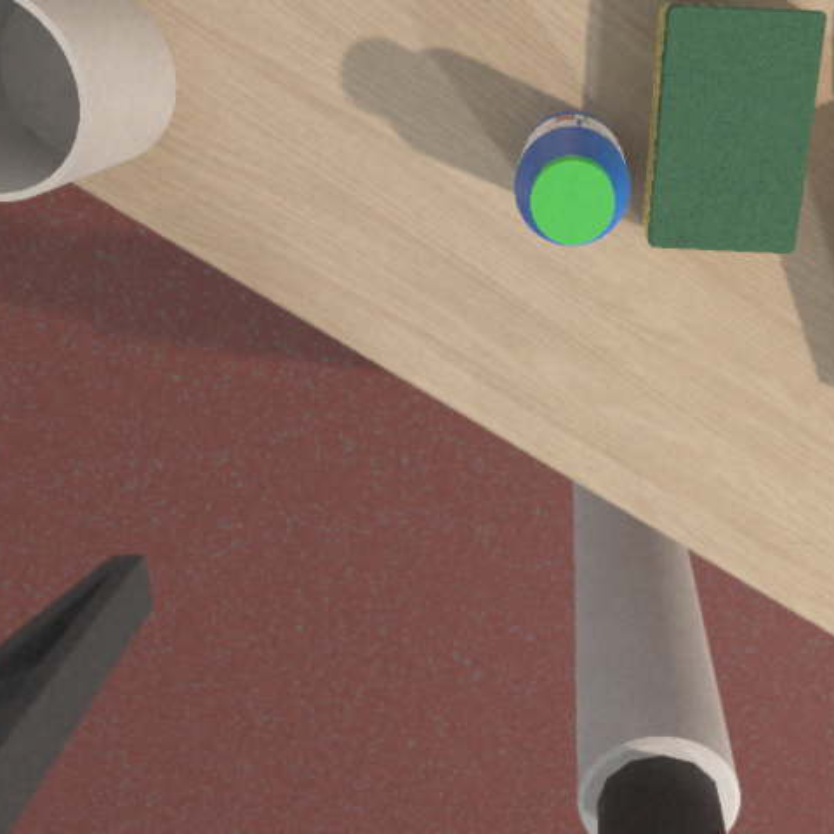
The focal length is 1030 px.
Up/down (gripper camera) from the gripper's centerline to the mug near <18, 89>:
up
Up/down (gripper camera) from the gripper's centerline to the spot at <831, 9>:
up
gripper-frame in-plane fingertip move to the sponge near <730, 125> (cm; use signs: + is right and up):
7, 1
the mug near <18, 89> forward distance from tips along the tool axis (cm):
35
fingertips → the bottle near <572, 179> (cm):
26
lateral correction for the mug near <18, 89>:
left
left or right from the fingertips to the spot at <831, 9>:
right
